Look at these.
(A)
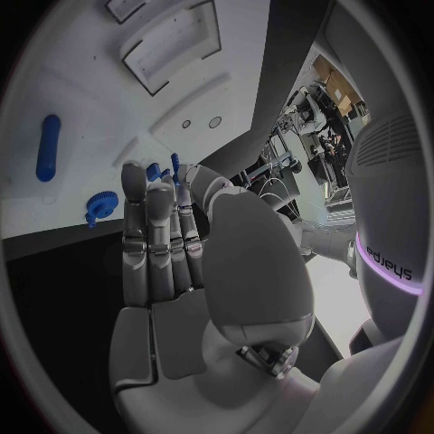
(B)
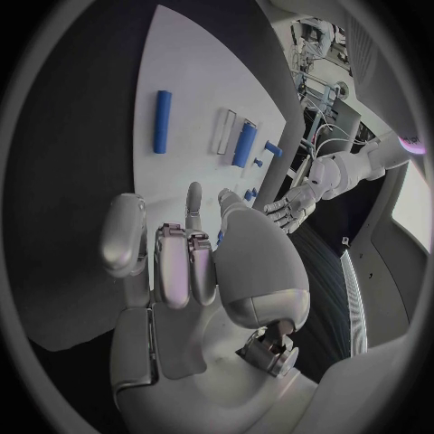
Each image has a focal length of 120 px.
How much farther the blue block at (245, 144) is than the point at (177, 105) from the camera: 7.2 centimetres.
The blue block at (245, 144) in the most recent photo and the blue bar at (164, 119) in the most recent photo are 13.1 centimetres apart.
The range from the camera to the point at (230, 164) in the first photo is 42.3 centimetres.
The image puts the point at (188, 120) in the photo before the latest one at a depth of 13.8 centimetres.
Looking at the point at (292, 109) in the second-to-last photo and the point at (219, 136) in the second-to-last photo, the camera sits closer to the point at (219, 136) in the second-to-last photo.
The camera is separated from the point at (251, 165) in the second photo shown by 27.4 centimetres.
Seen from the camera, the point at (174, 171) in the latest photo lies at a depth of 15.2 centimetres.
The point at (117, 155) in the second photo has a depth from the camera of 9.4 centimetres.
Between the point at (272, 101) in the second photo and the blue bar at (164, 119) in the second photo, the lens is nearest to the blue bar at (164, 119) in the second photo.
